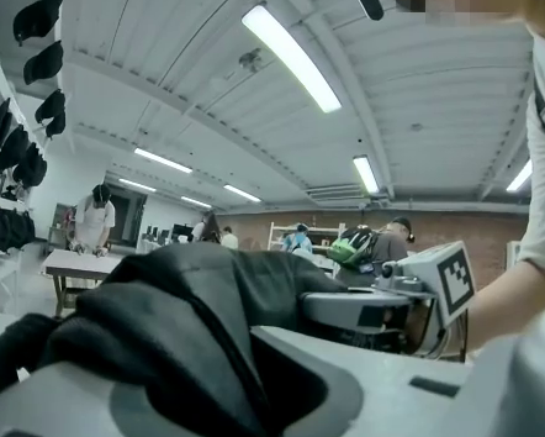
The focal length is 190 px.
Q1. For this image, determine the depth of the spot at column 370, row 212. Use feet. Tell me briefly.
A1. About 13.8 ft from the camera.

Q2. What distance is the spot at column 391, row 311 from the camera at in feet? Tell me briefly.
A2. The spot at column 391, row 311 sits about 0.5 ft away.

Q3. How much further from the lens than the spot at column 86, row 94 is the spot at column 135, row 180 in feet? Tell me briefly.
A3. The spot at column 135, row 180 sits 8.0 ft further back.

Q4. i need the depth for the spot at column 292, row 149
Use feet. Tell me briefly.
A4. 10.6 ft or so.

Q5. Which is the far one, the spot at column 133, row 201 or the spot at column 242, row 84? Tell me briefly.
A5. It would be the spot at column 133, row 201.

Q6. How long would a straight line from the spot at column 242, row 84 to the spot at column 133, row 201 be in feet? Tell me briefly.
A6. approx 14.8 ft

